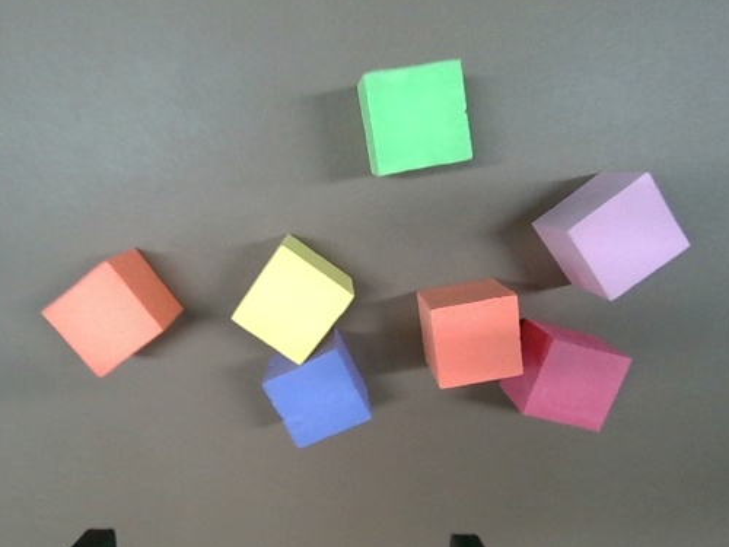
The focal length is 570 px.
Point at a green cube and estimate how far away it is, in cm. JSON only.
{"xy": [413, 105], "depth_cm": 34.4}
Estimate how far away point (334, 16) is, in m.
0.382
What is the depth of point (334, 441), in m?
0.482
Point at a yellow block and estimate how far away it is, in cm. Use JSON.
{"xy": [301, 295], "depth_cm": 38.2}
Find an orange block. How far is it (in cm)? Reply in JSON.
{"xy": [118, 307], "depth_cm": 38.4}
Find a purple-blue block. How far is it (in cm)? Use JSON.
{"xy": [320, 397], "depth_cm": 40.5}
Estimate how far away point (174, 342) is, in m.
0.454
